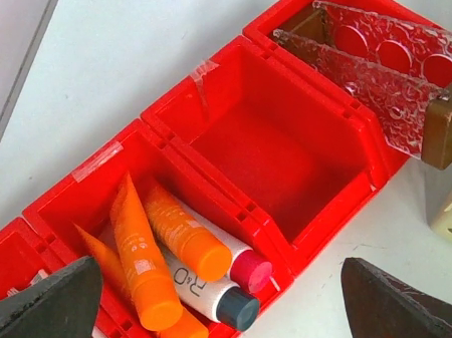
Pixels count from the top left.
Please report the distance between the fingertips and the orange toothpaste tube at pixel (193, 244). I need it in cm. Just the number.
15.7
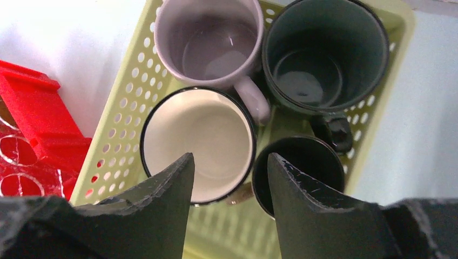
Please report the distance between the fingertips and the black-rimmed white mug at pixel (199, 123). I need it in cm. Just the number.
5.4
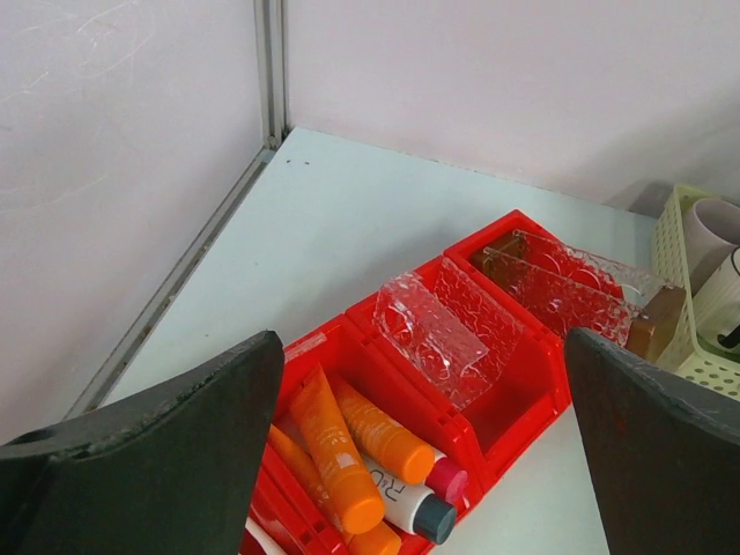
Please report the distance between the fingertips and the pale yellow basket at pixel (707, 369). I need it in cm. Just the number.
41.6
